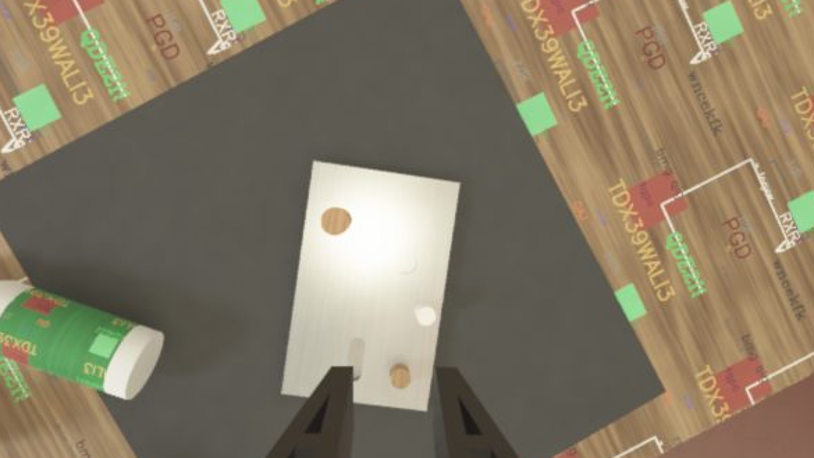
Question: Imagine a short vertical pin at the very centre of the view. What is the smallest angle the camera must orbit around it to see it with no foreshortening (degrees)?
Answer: 85

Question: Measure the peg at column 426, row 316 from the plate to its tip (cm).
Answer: 1.9

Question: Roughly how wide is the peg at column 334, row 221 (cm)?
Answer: 1.9

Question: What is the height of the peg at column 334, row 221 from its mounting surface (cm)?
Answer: 5.4

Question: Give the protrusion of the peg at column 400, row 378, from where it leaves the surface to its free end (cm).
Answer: 1.4

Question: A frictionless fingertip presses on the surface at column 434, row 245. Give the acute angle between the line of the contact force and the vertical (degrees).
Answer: 0

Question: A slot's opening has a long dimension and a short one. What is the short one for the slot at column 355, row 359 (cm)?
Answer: 1.2

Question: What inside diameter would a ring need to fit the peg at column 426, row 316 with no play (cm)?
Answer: 1.4

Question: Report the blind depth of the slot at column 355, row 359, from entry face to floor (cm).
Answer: 0.8

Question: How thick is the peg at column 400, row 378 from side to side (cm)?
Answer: 1.5

